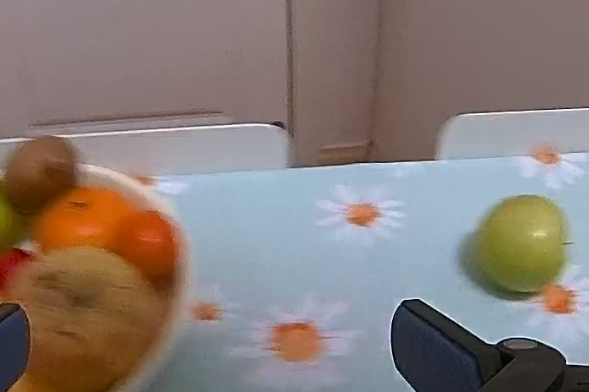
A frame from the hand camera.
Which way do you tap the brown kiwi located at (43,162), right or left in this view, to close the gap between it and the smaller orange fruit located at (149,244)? right
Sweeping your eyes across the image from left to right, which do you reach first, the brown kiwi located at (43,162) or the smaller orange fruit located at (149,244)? the brown kiwi
